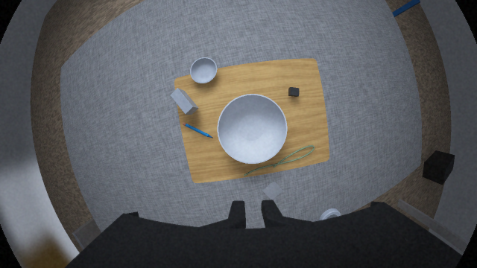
The approach-axis offset between the TCP and the pen is 13 in.
Straight-line range from the fingertips to the bowl located at <252, 129>: 14 in.
For the fingers to line up with the tile located at <272, 190>, the hand should shift 4 in to the right.
